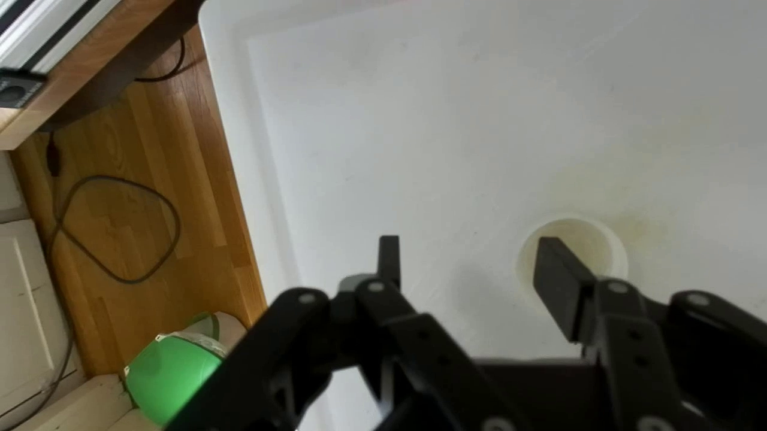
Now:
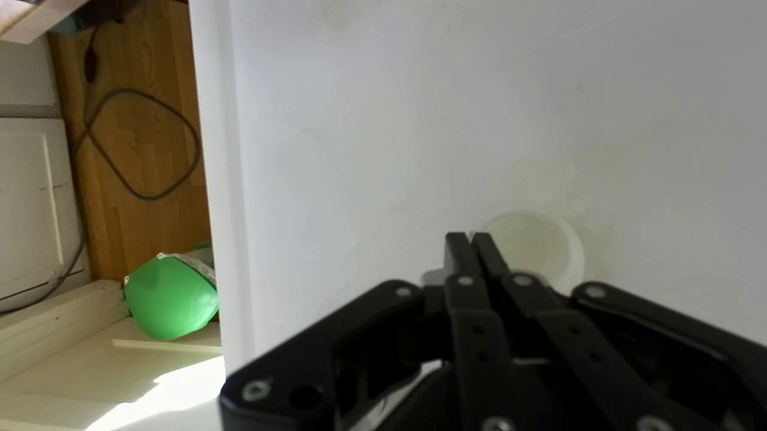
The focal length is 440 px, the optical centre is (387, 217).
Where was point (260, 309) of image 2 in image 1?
hidden
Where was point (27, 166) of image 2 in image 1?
[2, 274]
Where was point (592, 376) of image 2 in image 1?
on the gripper
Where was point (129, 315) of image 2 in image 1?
[134, 407]
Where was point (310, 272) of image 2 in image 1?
hidden
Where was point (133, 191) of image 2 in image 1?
[117, 277]
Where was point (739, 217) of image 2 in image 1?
out of view
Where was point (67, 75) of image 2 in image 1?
[30, 174]
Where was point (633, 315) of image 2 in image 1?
on the gripper
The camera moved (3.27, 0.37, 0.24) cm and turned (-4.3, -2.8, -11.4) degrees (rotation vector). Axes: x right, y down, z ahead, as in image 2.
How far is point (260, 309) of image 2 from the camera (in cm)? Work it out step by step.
Match in image 1: hidden, so can't triangulate
Depth by eye: about 23.7 cm
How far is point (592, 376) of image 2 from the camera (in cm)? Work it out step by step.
Match in image 1: it moves with the camera, so can't triangulate
Depth by eye: about 8.2 cm
